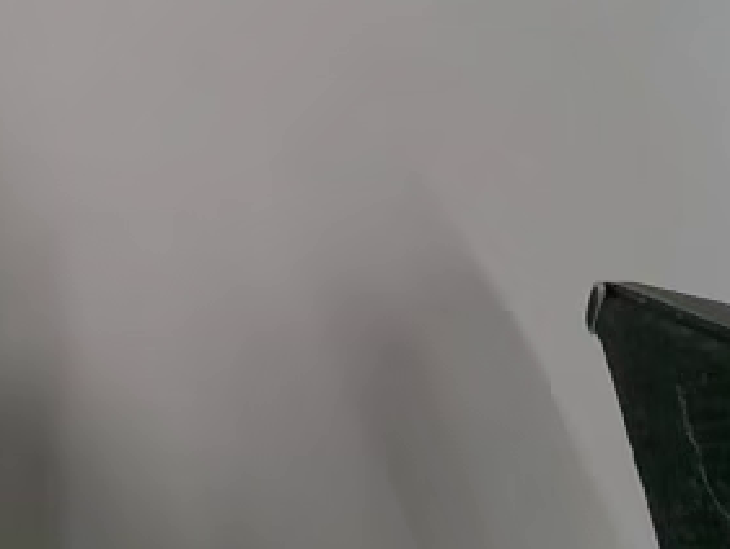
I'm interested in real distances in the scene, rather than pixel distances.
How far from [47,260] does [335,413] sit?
0.132 ft

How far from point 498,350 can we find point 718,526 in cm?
4.8

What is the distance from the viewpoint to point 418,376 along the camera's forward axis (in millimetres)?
125

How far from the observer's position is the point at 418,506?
0.116 metres

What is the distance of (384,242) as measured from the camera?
135 millimetres

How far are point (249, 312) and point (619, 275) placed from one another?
48 millimetres

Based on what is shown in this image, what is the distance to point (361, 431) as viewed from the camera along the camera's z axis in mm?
120

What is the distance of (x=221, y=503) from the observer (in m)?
0.112

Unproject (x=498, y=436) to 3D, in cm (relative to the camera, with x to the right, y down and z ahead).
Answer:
(1.5, 1.9, 12.2)

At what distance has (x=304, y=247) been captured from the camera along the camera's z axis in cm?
13.2

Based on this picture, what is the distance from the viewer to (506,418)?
123 mm

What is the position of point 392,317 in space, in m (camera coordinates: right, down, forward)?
(0.003, 0.005, 0.129)

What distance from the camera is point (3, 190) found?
12.7 centimetres

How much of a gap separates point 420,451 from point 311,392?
0.014 metres

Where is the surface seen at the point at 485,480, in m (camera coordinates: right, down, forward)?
(0.013, 0.023, 0.119)

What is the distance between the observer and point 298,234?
133 mm
